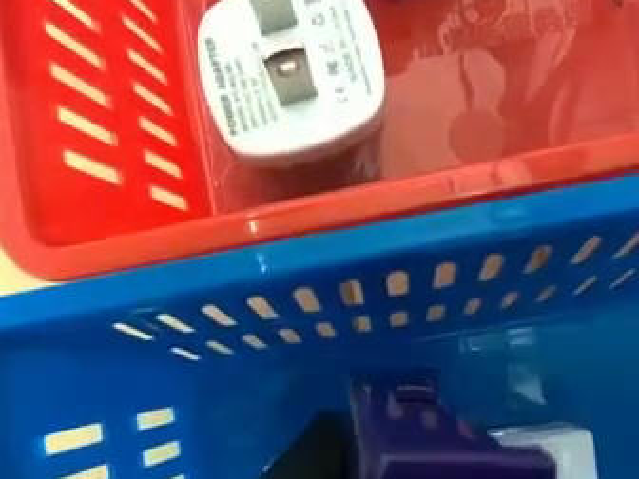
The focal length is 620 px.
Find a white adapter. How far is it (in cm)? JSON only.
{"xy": [288, 38], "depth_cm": 9.3}
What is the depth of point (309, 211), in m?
0.07
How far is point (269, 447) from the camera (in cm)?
12.7
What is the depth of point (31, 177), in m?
0.08
